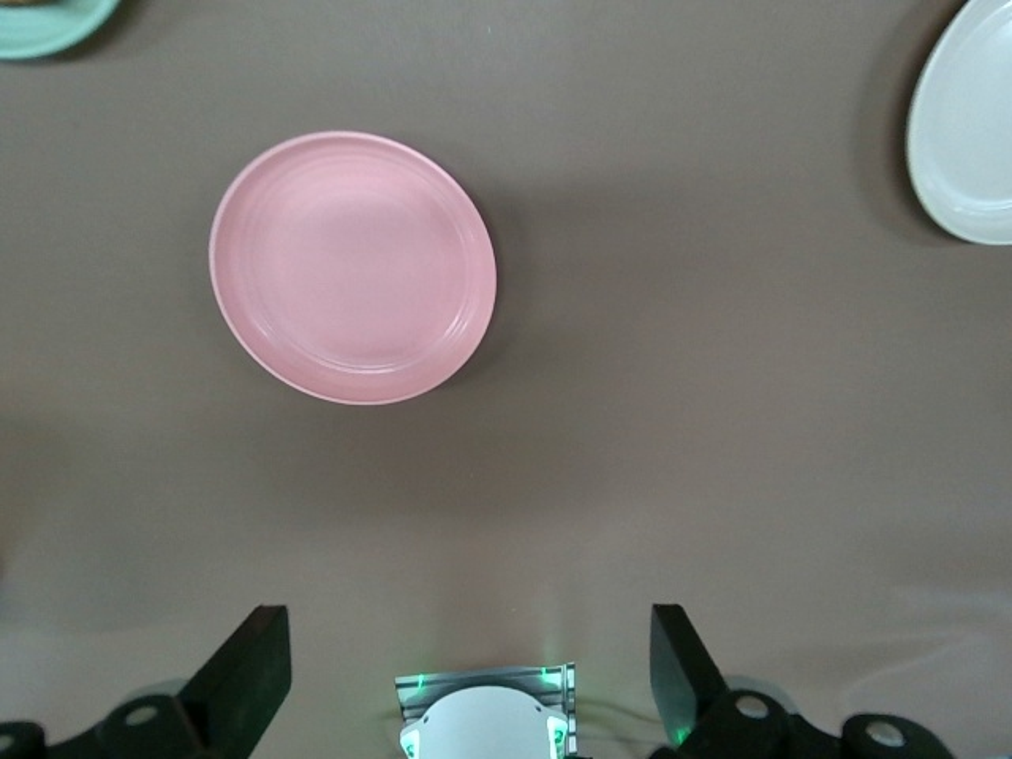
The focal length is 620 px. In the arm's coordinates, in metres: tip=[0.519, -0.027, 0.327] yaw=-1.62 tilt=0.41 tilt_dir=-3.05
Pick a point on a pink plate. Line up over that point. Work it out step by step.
Pink plate: at (353, 264)
Spot straight below the gripper: (468, 265)
Error right in the picture ~ -0.084 m
Error up in the picture ~ 0.001 m
Picture right, in the arm's axes = (cos(yaw), sin(yaw)) = (cos(-1.62), sin(-1.62)) = (-0.049, -0.999)
Picture up, in the arm's axes = (-sin(yaw), cos(yaw)) = (0.999, -0.049)
Move = error right * picture right + error up * picture up = -0.084 * (-0.049, -0.999) + 0.001 * (0.999, -0.049) = (0.005, 0.084) m
Goal = tip + move = (0.519, -0.027) + (0.005, 0.084) = (0.524, 0.057) m
Length of the move = sqrt(0.005**2 + 0.084**2) = 0.084 m
Lined up already (within 0.02 m)? 0.084 >= 0.02, so no
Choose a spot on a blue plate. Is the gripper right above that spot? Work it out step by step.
Blue plate: at (33, 30)
Spot straight below the gripper: (468, 265)
Error right in the picture ~ -0.251 m
Error up in the picture ~ 0.153 m
Picture right, in the arm's axes = (cos(yaw), sin(yaw)) = (cos(-1.62), sin(-1.62)) = (-0.049, -0.999)
Picture up, in the arm's axes = (-sin(yaw), cos(yaw)) = (0.999, -0.049)
Move = error right * picture right + error up * picture up = -0.251 * (-0.049, -0.999) + 0.153 * (0.999, -0.049) = (0.165, 0.243) m
Goal = tip + move = (0.519, -0.027) + (0.165, 0.243) = (0.684, 0.216) m
Length of the move = sqrt(0.165**2 + 0.243**2) = 0.294 m
Lined up (within 0.02 m)? 0.294 >= 0.02, so no
